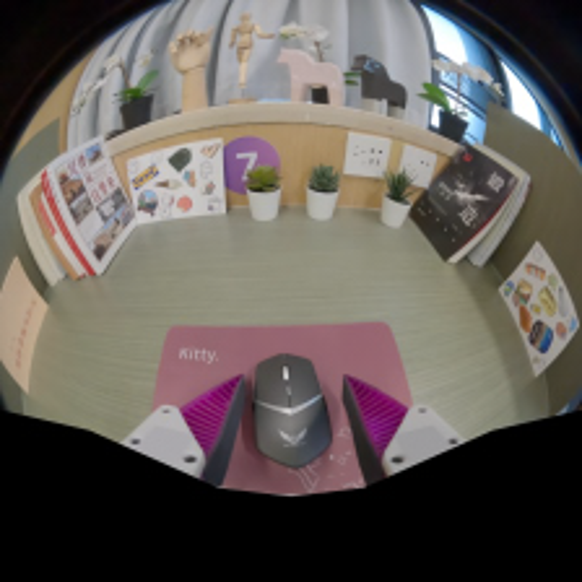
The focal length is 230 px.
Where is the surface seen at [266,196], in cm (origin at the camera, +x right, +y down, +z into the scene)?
(-4.2, -15.7, 35.6)

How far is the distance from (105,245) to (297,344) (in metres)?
0.376

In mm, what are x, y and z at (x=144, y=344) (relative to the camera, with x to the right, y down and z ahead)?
(-175, 64, 224)

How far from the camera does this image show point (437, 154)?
34.4 cm

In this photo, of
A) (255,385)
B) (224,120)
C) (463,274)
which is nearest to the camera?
(255,385)

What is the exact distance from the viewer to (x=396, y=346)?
23.4 cm

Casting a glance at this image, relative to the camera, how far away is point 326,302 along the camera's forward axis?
277mm

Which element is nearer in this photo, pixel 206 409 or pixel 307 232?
pixel 206 409

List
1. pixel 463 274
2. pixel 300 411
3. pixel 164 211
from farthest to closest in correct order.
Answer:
pixel 164 211, pixel 463 274, pixel 300 411

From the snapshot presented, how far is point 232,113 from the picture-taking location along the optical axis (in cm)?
28.8

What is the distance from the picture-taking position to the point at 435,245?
0.375 metres

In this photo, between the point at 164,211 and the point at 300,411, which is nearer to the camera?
the point at 300,411

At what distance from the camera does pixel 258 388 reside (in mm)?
175

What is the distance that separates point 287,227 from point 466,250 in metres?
0.337

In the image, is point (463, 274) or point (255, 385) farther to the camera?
point (463, 274)

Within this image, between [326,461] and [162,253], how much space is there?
1.214 ft

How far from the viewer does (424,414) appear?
0.085m

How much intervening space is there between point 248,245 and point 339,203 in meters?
0.219

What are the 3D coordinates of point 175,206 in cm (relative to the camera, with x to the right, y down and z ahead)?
(-23.2, -16.7, 39.0)

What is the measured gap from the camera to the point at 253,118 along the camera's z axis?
300 millimetres

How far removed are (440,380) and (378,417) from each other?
0.169 m

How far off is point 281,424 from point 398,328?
0.592 ft

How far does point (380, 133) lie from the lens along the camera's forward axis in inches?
12.83
